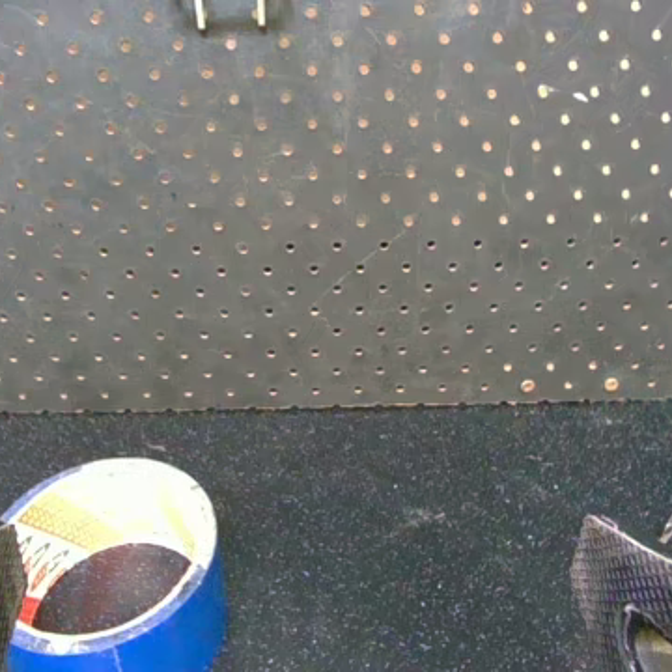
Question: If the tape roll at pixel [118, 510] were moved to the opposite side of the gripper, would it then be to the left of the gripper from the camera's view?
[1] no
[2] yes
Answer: [1] no

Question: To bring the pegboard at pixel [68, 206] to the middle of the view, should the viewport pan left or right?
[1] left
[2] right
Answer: [1] left

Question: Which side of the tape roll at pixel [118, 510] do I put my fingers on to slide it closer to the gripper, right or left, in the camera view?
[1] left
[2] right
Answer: [1] left

